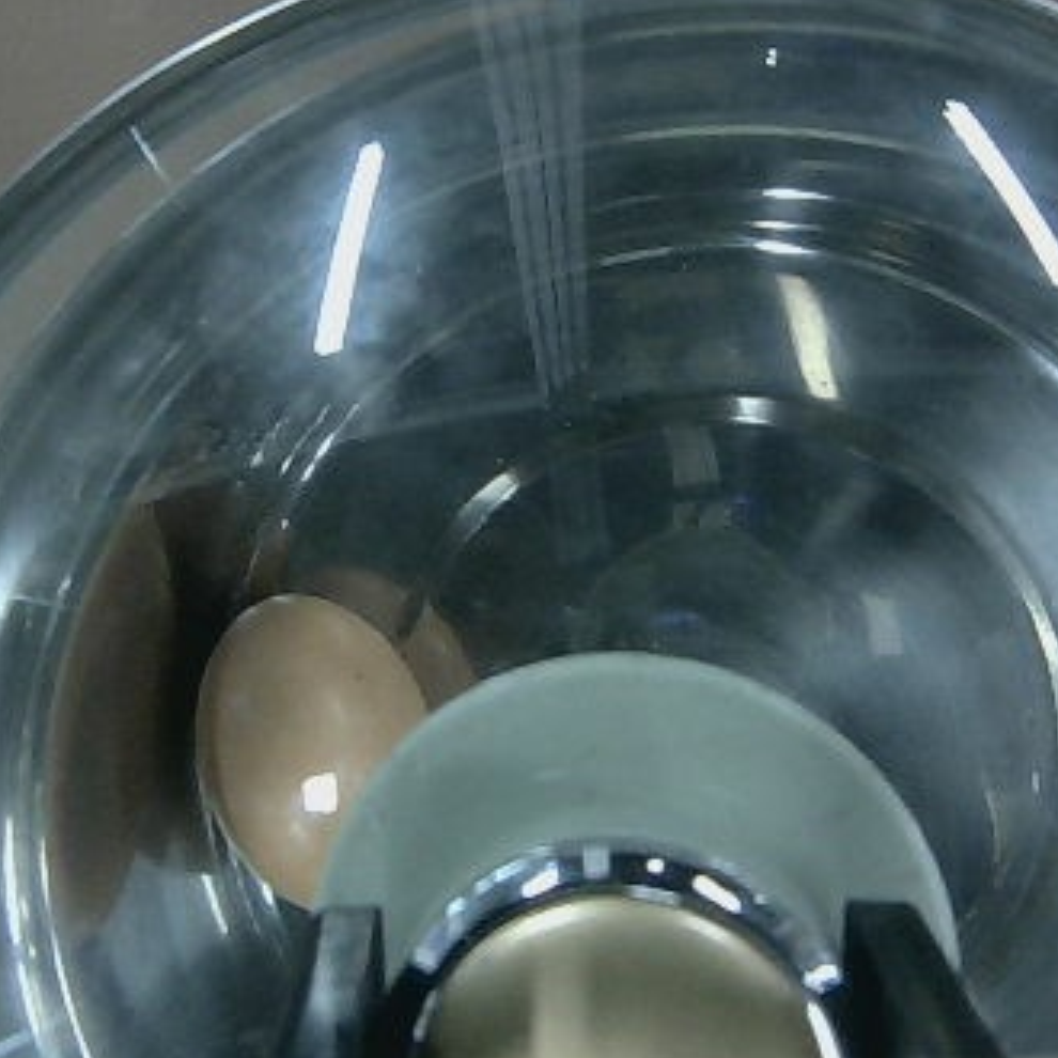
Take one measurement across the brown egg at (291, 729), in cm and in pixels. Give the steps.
Physical size ≈ 4.6 cm
Edges: (227, 836), (358, 619)
Size in pixels = sqrt((358 - 227)^2 + (836 - 619)^2) = 253 px
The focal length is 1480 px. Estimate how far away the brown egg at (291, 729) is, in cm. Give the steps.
Depth = focal length * physical size / size in pixels = 1480 * 4.6 / 253 = 26.9 cm
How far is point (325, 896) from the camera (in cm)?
16.4
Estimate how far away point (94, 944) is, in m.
0.238
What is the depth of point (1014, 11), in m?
0.185
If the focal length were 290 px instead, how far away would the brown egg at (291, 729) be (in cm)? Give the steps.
Depth = focal length * physical size / size in pixels = 290 * 4.6 / 253 = 5.3 cm
